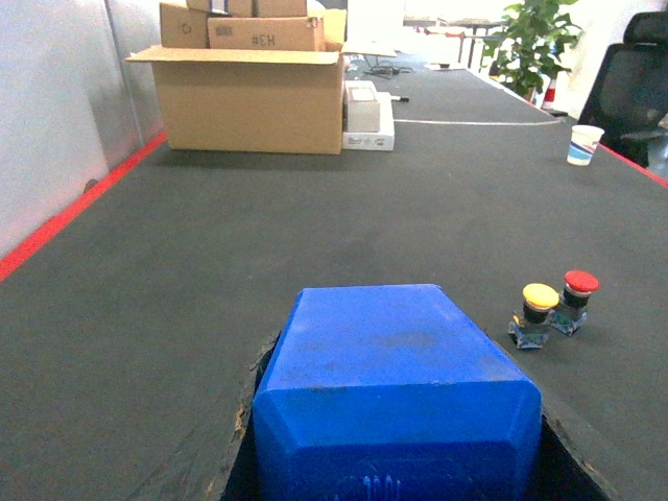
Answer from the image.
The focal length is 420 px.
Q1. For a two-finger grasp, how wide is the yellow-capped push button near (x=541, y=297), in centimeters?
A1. 3.9 cm

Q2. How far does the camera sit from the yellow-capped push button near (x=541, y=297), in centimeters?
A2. 49.1 cm

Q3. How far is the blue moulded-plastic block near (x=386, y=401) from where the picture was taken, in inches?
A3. 2.6 in

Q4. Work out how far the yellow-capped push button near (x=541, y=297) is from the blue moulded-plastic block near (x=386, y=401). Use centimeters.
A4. 48.2 cm

